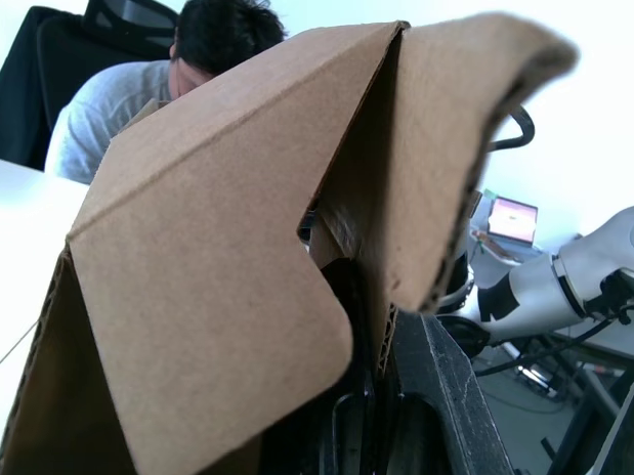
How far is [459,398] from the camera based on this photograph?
63 mm

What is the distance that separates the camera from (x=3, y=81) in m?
0.846

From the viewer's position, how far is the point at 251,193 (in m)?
0.057

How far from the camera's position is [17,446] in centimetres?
6.5

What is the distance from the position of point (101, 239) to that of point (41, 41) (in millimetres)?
1096

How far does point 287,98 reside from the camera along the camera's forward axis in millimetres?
60

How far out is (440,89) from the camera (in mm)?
69

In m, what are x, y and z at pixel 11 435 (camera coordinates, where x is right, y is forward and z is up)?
(-0.050, 0.065, -0.032)

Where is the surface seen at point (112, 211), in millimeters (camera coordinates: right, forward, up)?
(-32, 62, 4)

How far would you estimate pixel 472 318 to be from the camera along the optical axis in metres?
0.379

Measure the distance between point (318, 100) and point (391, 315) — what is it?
0.036 metres

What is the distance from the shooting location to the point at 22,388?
0.214ft

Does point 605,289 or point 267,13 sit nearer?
point 605,289

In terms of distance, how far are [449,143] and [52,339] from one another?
0.072 m

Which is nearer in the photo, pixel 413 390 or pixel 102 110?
pixel 413 390

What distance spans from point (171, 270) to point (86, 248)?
0.016m

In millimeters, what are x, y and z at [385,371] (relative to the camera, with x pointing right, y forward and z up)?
(11, 67, -22)

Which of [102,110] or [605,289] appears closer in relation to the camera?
[605,289]

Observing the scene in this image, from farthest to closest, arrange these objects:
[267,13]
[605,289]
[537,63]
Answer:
1. [267,13]
2. [605,289]
3. [537,63]

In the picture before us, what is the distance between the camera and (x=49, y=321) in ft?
0.209

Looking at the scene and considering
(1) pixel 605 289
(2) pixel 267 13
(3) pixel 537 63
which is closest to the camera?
(3) pixel 537 63

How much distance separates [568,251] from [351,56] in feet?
1.187
